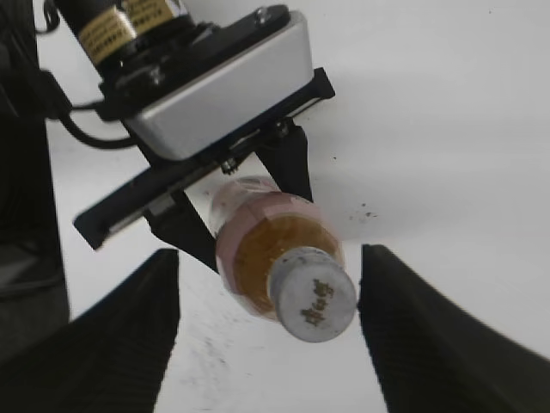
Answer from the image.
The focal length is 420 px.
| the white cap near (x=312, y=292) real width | 1 in |
